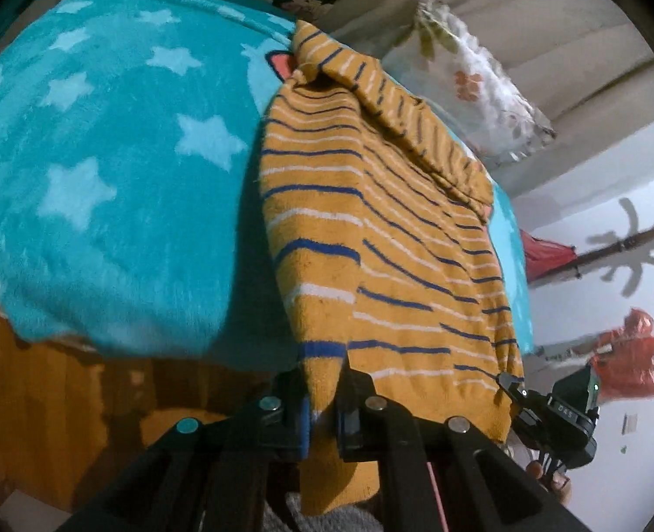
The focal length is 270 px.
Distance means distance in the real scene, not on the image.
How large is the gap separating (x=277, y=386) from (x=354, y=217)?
95 mm

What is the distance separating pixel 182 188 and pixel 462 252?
319mm

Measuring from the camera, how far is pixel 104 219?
0.373ft

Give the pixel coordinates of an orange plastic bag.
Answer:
[632,363]

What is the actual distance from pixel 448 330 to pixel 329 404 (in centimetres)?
17.3

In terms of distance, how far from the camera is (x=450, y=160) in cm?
37.3

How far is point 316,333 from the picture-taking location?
10.3 cm

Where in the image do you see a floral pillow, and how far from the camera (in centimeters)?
[470,88], 41.4 centimeters

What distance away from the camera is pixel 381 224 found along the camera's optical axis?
0.221 metres

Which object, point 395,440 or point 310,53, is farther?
point 310,53

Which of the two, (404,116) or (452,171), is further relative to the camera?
(452,171)

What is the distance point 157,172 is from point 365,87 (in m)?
0.260

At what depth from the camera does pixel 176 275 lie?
135 mm

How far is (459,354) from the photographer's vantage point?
21.7 centimetres

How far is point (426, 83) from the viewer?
447 millimetres

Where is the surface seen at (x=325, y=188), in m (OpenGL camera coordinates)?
(-0.001, 0.045, -0.151)

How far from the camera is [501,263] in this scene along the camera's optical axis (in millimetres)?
464

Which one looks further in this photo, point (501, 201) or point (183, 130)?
point (501, 201)

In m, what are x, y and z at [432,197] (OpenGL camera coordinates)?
(0.137, 0.089, -0.321)

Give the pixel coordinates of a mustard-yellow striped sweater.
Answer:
(383,258)

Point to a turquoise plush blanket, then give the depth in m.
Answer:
(108, 184), 0.119 m
